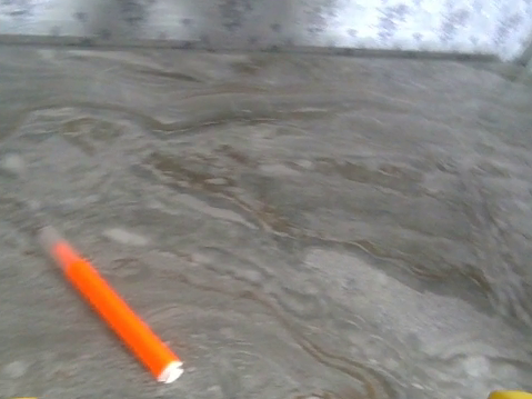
the orange stick observed depth: 0.27 m
the orange stick grip opening: 0.02 m
